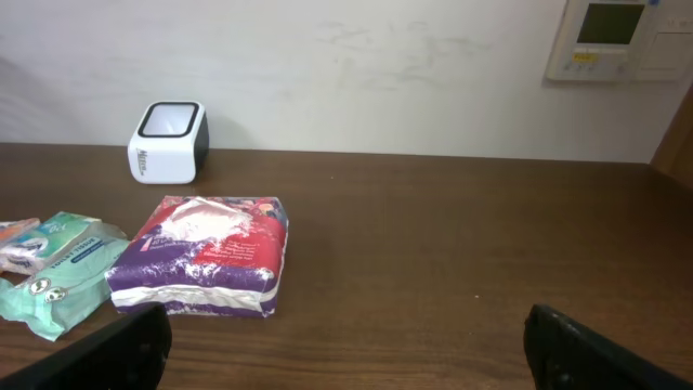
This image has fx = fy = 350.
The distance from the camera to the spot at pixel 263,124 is 0.611m.
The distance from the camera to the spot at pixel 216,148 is 0.627m.
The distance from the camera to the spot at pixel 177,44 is 0.547m.
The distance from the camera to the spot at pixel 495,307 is 0.325m.
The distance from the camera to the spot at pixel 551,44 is 0.547m.
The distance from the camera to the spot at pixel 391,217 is 0.453m.
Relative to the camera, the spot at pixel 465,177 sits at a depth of 0.565m.
